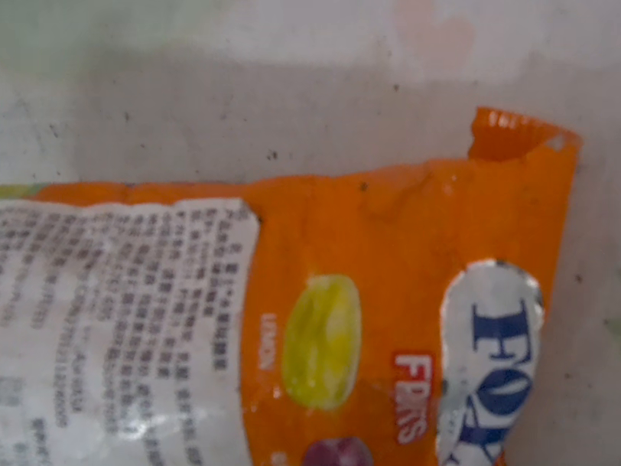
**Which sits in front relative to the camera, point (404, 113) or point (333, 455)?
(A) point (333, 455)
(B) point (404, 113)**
(A)

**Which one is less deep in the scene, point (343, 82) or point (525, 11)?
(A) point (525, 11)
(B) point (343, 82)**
(A)

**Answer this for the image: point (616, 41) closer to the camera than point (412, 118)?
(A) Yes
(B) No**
(A)

